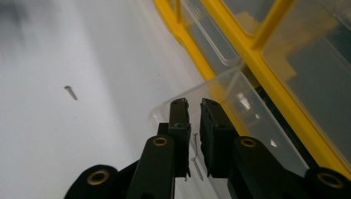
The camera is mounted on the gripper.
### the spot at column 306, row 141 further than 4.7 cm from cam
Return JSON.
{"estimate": true}

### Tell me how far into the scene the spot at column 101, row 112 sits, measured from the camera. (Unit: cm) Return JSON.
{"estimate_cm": 24.3}

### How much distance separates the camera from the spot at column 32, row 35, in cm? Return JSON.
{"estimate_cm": 29.4}

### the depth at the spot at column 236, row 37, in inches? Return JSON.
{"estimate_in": 5.1}

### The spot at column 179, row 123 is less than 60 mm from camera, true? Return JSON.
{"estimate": false}

